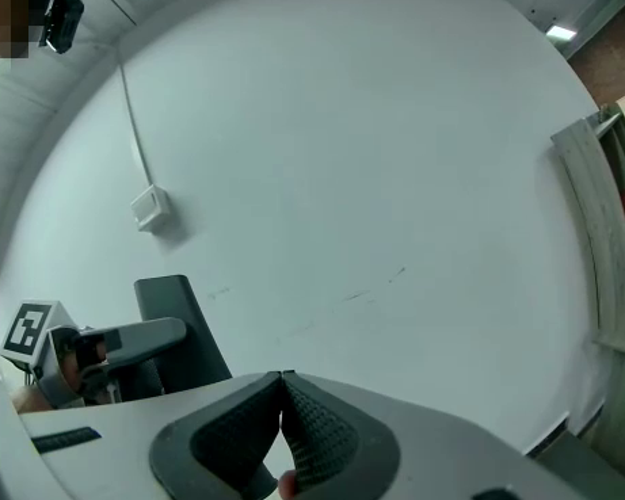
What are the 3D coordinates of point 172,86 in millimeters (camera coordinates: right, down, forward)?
(-432, -553, 481)

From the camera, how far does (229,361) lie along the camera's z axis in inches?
16.30

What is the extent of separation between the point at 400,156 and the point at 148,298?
0.53m

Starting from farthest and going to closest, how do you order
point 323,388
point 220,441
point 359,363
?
point 359,363, point 323,388, point 220,441

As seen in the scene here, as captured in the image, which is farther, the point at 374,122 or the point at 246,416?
the point at 374,122

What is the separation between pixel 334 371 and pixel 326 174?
16.91 inches

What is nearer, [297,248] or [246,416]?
[246,416]

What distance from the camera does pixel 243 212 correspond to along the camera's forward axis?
439mm

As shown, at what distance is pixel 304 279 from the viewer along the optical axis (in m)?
0.42

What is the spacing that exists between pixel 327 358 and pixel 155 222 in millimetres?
520

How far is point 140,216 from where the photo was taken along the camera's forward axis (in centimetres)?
40.1

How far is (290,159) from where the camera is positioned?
0.44 meters

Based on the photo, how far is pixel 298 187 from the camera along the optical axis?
1.436 ft

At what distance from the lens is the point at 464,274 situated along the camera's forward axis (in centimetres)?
40.9

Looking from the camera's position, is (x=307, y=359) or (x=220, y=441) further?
(x=307, y=359)

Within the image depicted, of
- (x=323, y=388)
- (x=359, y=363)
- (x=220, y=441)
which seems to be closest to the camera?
(x=220, y=441)

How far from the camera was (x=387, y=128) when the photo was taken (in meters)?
0.44

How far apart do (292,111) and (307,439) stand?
0.57 meters

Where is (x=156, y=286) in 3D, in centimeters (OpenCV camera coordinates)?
(-17.9, 4.1, 19.4)

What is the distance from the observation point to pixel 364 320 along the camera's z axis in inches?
16.16

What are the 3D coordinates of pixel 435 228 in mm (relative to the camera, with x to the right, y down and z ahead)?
(267, -49, 420)

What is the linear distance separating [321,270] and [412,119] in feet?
1.39

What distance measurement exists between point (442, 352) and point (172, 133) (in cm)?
89.0
